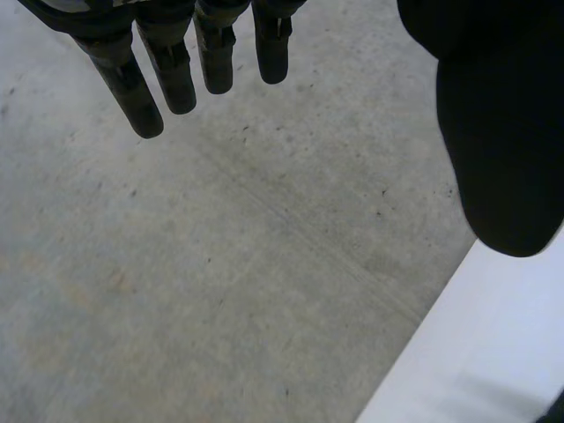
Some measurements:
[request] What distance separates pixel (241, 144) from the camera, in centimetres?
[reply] It's roughly 60.5 centimetres from the lens.
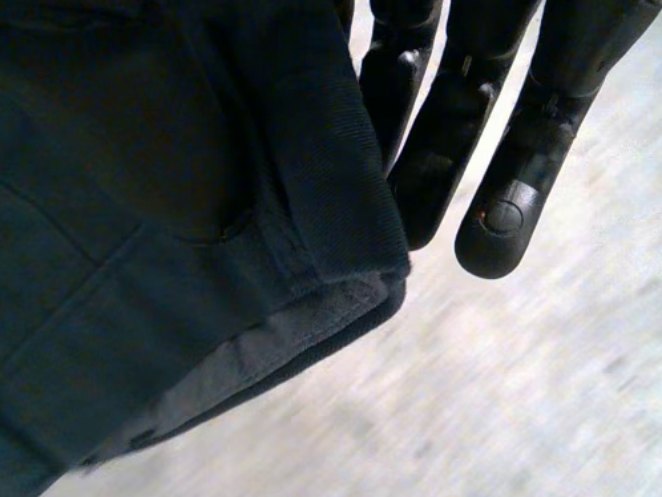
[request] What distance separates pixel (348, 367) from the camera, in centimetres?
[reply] It's roughly 53.8 centimetres from the lens.
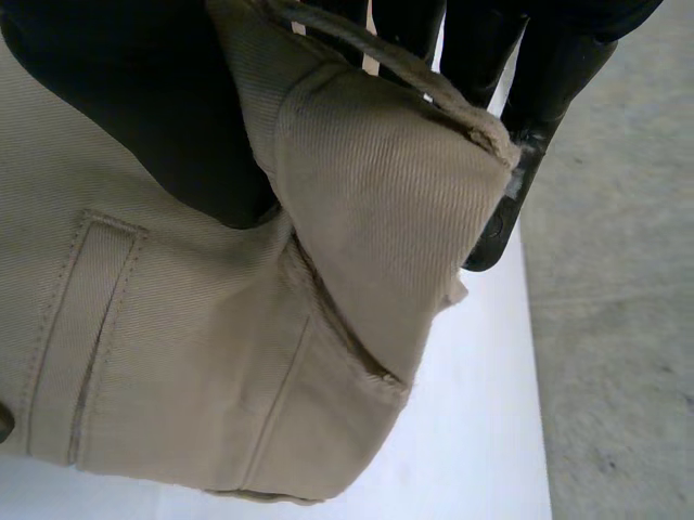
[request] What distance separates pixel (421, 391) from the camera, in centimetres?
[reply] It's roughly 36.3 centimetres from the lens.
